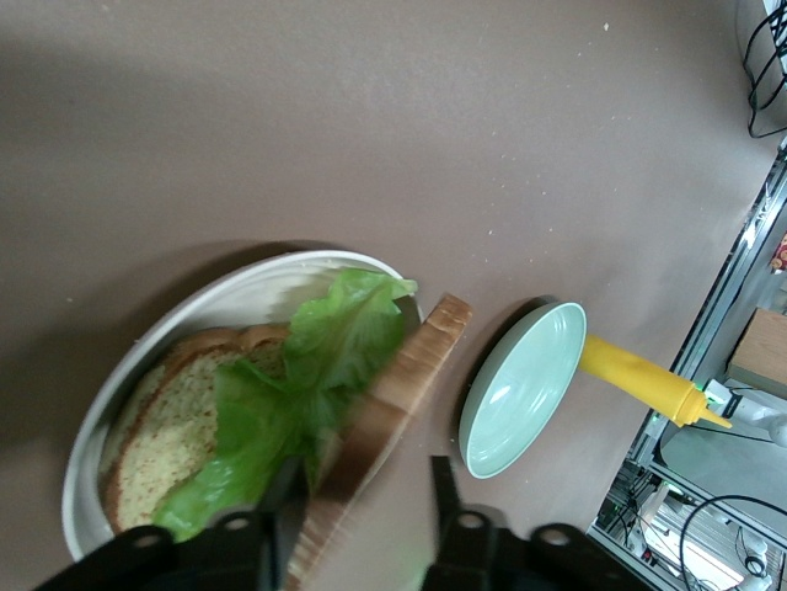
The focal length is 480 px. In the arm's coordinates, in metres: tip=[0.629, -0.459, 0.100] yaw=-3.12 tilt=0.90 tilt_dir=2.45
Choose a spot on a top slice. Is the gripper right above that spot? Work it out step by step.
Top slice: at (395, 395)
Spot straight below the gripper: (361, 474)
Gap right in the picture ≈ 0.021 m
Gap up in the picture ≈ 0.020 m
Picture right, in the arm's axes = (cos(yaw), sin(yaw)) = (cos(-3.12), sin(-3.12)) = (-1.000, -0.022)
Picture up, in the arm's axes = (-sin(yaw), cos(yaw)) = (0.022, -1.000)
Move = gap right × picture right + gap up × picture up = 0.021 × (-1.000, -0.022) + 0.020 × (0.022, -1.000) = (-0.021, -0.020) m
New position = tip + move = (0.629, -0.459) + (-0.021, -0.020) = (0.608, -0.479) m
Distance to move = √((-0.021)² + (-0.020)²) = 0.029 m
Lined up (within 0.02 m)? 0.029 ≥ 0.02, so no
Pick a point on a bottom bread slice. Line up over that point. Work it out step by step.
Bottom bread slice: at (166, 413)
Spot straight below the gripper: (361, 474)
Gap right in the picture ≈ -0.036 m
Gap up in the picture ≈ -0.009 m (measured parallel to the ground, though from here the point appears above the landing spot)
Picture right, in the arm's axes = (cos(yaw), sin(yaw)) = (cos(-3.12), sin(-3.12)) = (-1.000, -0.022)
Picture up, in the arm's axes = (-sin(yaw), cos(yaw)) = (0.022, -1.000)
Move = gap right × picture right + gap up × picture up = -0.036 × (-1.000, -0.022) + (-0.009) × (0.022, -1.000) = (0.036, 0.010) m
New position = tip + move = (0.629, -0.459) + (0.036, 0.010) = (0.665, -0.449) m
Distance to move = √(0.036² + 0.010²) = 0.037 m
Lined up before the move (within 0.02 m)? 0.037 ≥ 0.02, so no
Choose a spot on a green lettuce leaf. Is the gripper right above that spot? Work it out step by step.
Green lettuce leaf: at (308, 368)
Spot straight below the gripper: (361, 474)
Gap right in the picture ≈ 0.028 m (measured parallel to the ground, though from here the point appears left of the landing spot)
Gap up in the picture ≈ -0.020 m (measured parallel to the ground, though from here the point appears above the landing spot)
Picture right, in the arm's axes = (cos(yaw), sin(yaw)) = (cos(-3.12), sin(-3.12)) = (-1.000, -0.022)
Picture up, in the arm's axes = (-sin(yaw), cos(yaw)) = (0.022, -1.000)
Move = gap right × picture right + gap up × picture up = 0.028 × (-1.000, -0.022) + (-0.020) × (0.022, -1.000) = (-0.028, 0.019) m
New position = tip + move = (0.629, -0.459) + (-0.028, 0.019) = (0.601, -0.440) m
Distance to move = √((-0.028)² + 0.019²) = 0.034 m
Lined up (within 0.02 m)? 0.034 ≥ 0.02, so no
